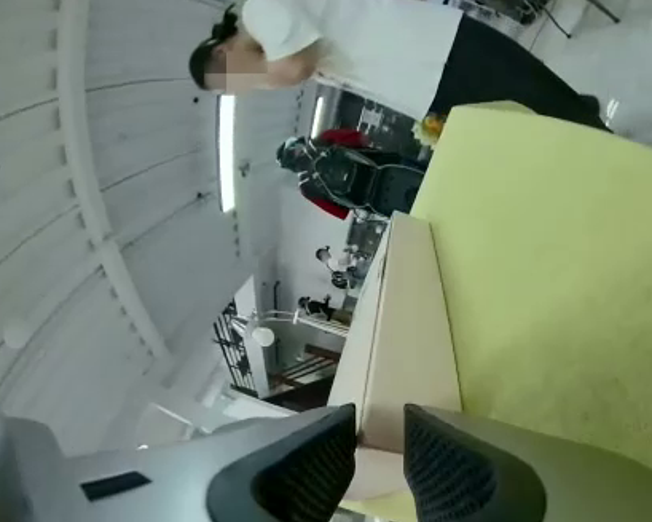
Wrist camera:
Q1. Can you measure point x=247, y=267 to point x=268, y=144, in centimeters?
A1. Approx. 208.5 cm.

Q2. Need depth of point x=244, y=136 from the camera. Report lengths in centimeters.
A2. Approx. 326.2 cm.

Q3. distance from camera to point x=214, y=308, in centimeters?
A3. Approx. 344.2 cm.

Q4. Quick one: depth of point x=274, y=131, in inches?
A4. Approx. 157.6 in.

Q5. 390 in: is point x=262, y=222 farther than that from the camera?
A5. No.

